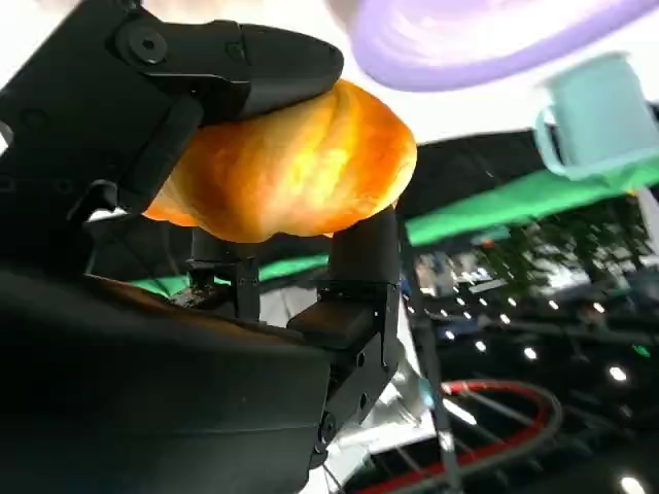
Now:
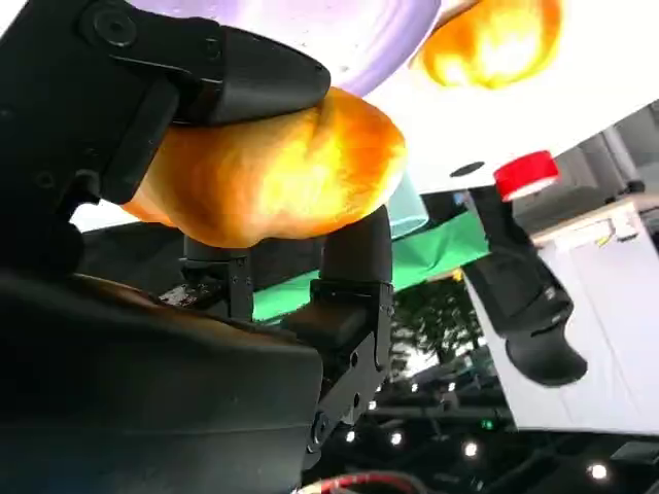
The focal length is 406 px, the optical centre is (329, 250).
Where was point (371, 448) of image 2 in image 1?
[502, 359]
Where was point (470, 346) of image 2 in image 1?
[628, 266]
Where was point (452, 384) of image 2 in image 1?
[599, 305]
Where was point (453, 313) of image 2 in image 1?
[612, 230]
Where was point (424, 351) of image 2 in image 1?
[571, 269]
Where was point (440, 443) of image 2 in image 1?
[581, 363]
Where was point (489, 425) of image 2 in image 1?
[643, 351]
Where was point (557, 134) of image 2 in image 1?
out of view
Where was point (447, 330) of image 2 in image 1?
[600, 249]
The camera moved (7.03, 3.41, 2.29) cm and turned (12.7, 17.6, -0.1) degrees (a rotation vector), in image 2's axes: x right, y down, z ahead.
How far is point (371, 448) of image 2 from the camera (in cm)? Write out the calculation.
In image 1: (502, 359)
Lens distortion: small
Corrected for the turn = (502, 359) rotated by (-12.7, -17.6, 0.1) degrees = (376, 450)
Parallax in x = 376 − 371 = 5 px, too small to triangulate
Estimated depth ≈ 476.8 cm
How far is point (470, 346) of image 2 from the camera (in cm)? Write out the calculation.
In image 1: (628, 266)
Lens distortion: small
Corrected for the turn = (628, 266) rotated by (-12.7, -17.6, 0.1) degrees = (472, 350)
Parallax in y = 350 − 346 = 4 px, too small to triangulate
Estimated depth ≈ 433.4 cm
